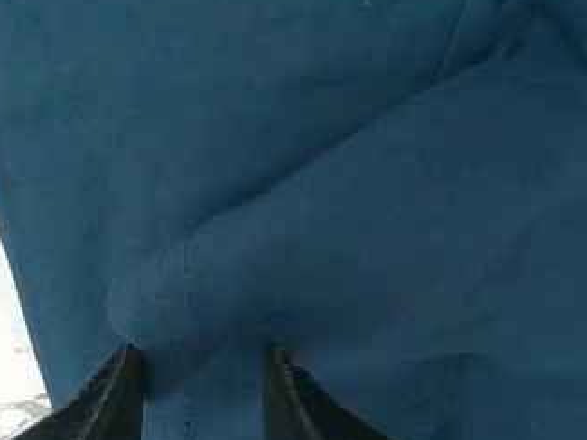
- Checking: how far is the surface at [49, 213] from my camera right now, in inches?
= 6.1
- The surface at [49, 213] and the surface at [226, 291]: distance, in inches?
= 1.7
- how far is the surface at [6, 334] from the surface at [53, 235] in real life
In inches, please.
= 1.3
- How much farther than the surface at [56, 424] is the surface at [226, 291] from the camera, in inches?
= 2.3
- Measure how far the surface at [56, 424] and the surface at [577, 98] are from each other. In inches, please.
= 4.7
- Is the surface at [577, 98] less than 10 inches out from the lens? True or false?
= true
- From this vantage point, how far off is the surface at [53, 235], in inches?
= 6.2
